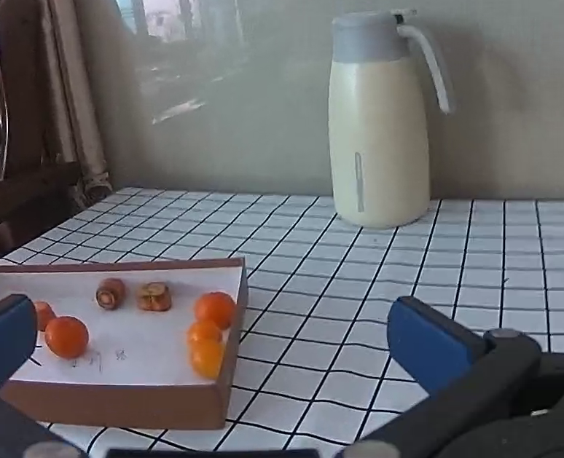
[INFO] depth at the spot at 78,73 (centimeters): 92
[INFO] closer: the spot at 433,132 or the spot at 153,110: spot at 433,132
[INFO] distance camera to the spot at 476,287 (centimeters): 54
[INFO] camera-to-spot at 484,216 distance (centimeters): 69
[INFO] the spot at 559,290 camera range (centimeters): 51
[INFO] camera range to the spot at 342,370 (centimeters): 45
